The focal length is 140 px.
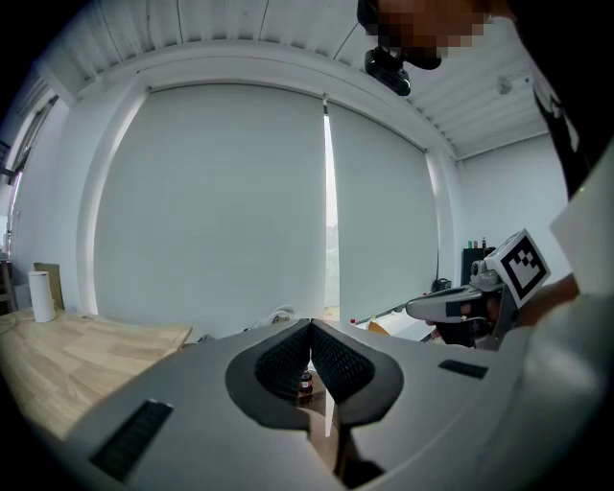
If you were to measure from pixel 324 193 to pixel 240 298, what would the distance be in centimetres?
94.0

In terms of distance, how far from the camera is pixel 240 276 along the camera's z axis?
83.5 centimetres

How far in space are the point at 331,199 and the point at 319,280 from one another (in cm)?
61.4

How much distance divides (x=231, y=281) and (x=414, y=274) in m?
1.765

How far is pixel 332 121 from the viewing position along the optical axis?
3.481 feet

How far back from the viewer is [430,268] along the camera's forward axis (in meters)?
1.560

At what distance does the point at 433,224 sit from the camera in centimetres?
161.2

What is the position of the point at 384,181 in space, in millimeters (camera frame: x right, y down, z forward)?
(723, -640, 1249)

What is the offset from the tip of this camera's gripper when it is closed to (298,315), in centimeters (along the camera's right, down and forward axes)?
(-8.4, 43.4, 86.5)

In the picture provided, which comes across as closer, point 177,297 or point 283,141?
point 177,297

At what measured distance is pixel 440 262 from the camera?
5.342 ft

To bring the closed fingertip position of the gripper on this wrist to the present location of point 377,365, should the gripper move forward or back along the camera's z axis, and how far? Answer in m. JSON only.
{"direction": "back", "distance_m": 0.053}

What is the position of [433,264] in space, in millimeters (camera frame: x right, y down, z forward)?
(1652, 223, 1596)

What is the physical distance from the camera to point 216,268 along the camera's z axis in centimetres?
78.0

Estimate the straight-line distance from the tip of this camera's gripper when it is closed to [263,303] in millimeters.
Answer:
888

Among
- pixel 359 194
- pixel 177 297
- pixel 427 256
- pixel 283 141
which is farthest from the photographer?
pixel 427 256

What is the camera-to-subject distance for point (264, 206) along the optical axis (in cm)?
89.4

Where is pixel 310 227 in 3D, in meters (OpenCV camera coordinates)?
(0.006, -0.139, 1.011)

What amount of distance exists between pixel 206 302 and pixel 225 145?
1.041m

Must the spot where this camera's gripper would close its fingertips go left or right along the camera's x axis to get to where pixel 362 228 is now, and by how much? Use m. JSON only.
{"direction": "right", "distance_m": 0.415}

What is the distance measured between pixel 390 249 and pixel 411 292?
61.7cm

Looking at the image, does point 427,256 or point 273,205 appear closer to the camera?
point 273,205

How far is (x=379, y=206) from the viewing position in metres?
1.208

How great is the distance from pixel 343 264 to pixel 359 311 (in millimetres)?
436

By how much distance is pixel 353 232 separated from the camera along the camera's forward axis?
109.2cm

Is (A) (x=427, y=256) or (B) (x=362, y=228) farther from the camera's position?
(A) (x=427, y=256)

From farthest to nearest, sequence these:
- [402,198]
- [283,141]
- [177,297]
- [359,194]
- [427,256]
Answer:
[427,256]
[402,198]
[359,194]
[283,141]
[177,297]
